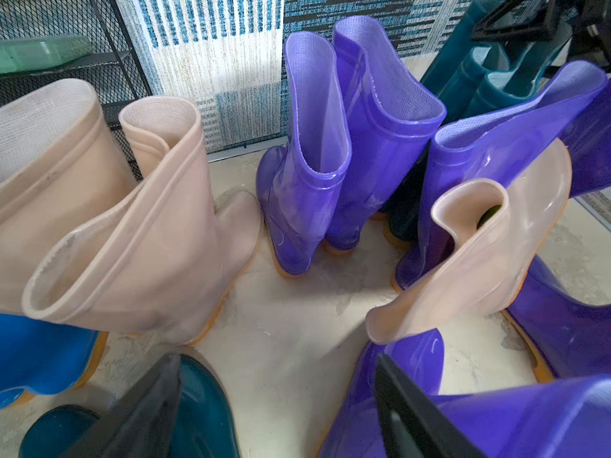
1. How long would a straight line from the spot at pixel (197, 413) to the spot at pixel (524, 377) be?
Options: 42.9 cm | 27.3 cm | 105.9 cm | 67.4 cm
42.9 cm
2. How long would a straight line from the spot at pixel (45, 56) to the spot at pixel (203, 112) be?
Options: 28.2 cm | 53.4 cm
28.2 cm
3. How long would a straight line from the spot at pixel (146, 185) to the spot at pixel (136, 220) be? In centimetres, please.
2.0 cm
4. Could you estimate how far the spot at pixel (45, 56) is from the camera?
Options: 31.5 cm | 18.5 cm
18.5 cm
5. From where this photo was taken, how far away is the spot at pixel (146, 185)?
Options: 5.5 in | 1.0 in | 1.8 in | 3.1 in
5.5 in
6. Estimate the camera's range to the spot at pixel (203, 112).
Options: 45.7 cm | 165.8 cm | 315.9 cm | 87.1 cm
45.7 cm
